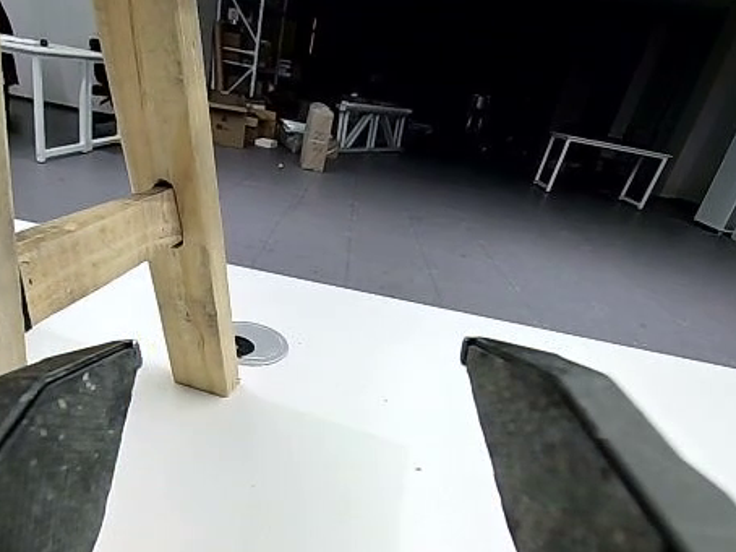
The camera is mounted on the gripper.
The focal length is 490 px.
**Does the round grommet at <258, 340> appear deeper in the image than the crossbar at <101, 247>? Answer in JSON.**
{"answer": true}

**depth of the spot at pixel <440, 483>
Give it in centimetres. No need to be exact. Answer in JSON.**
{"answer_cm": 25}

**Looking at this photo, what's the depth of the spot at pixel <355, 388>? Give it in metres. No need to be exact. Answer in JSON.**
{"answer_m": 0.31}

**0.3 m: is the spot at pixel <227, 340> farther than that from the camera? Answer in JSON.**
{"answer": false}

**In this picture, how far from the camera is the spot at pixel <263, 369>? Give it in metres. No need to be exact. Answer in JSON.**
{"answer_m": 0.30}

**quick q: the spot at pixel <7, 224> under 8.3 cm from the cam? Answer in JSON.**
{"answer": false}

